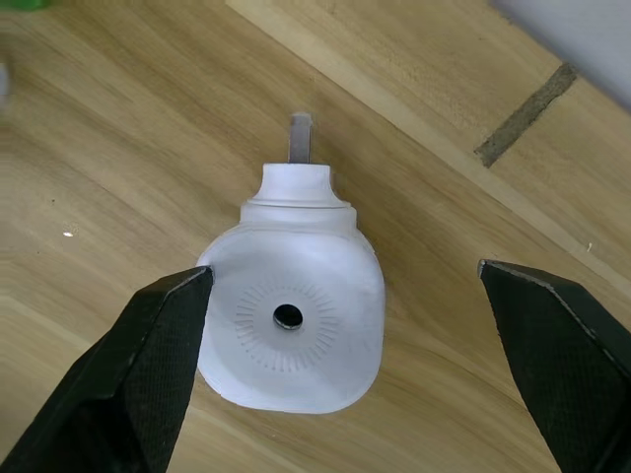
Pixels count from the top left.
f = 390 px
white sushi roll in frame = no
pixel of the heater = (294, 320)
